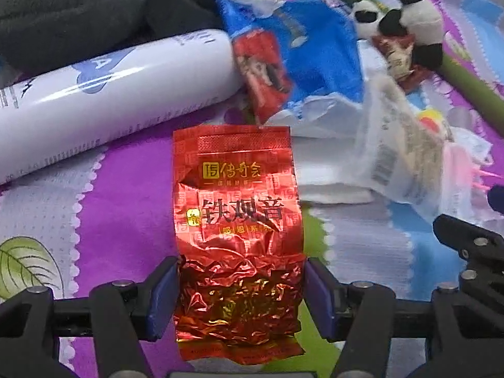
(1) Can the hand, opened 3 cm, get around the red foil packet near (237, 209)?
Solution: no
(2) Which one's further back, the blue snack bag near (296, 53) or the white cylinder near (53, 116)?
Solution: the blue snack bag
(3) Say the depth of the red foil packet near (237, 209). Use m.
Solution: 0.158 m
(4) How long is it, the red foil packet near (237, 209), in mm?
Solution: 100 mm
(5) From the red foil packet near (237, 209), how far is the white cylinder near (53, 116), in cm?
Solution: 13.9 cm
